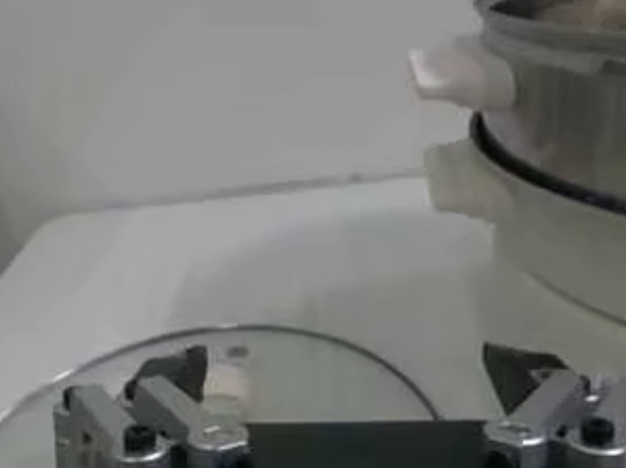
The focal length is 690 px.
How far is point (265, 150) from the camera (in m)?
0.72
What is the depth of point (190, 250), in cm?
62.1
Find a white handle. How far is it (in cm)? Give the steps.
Location: (461, 74)
Edge pixels: (412, 73), (511, 73)
Size in the image = 511 - 412 = 99 px
Real size ≈ 4.9 cm
Distance = focal length * real size / size in the image = 690 * 4.9 / 99 = 34.2 cm
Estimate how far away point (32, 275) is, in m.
0.61
